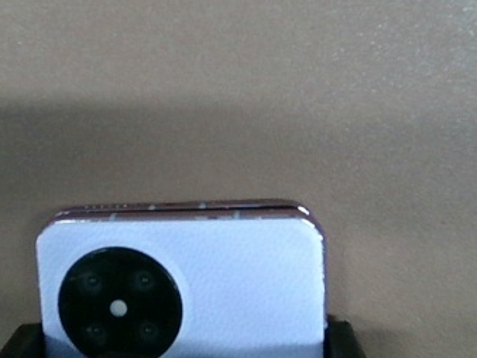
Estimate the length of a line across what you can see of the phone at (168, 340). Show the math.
Actual span ≈ 6.9 cm
Opposite edges: (47, 343), (324, 337)
Apparent span = √((324 − 47)² + (343 − 337)²) = 277 px
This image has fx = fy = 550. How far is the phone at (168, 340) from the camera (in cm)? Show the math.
Distance = focal length × actual span / apparent span = 550 × 6.9 / 277 = 13.7 cm
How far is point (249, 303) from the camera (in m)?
0.13
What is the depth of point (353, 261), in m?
0.15
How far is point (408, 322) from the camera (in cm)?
14.8
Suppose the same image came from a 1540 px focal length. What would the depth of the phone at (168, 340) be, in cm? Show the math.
Distance = focal length × actual span / apparent span = 1540 × 6.9 / 277 = 38.4 cm
